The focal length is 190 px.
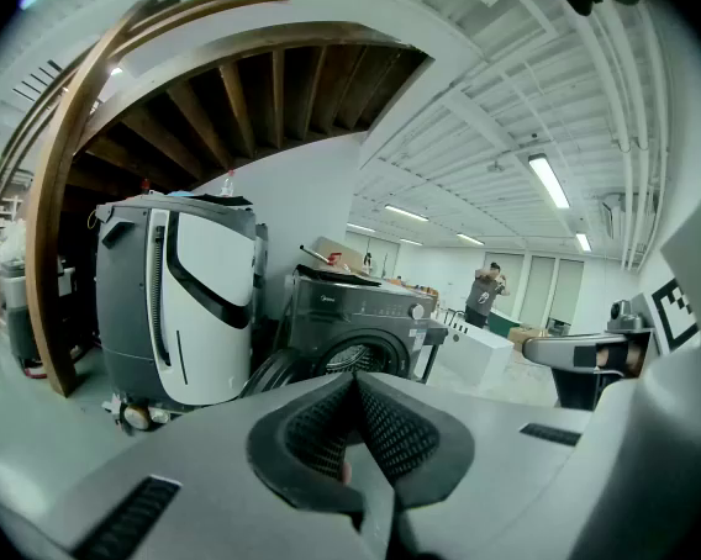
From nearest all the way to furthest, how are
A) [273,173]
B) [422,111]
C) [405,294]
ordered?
1. [405,294]
2. [422,111]
3. [273,173]

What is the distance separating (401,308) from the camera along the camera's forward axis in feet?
2.63

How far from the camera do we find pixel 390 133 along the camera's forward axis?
1.94m

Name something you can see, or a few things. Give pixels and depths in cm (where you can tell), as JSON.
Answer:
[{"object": "white wall", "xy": [316, 204], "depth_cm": 215.5}, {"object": "white ribbed ceiling", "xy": [537, 68]}]

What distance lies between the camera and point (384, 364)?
34.95 inches

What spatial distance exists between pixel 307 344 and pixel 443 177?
376.7 centimetres

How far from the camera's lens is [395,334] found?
0.81 meters

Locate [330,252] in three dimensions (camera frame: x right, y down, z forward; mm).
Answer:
(-239, -326, 2178)

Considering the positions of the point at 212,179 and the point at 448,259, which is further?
the point at 448,259

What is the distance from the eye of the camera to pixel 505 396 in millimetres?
1833

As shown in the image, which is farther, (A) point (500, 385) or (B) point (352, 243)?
(B) point (352, 243)

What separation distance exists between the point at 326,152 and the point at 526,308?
6.55 m

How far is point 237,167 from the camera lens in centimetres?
169.0

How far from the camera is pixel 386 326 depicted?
30.96 inches

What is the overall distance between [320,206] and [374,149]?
1207 mm

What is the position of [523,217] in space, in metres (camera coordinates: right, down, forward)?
(4.201, -1.528, 3.467)

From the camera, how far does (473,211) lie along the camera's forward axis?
4168 mm

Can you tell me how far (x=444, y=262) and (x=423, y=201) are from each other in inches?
120.08
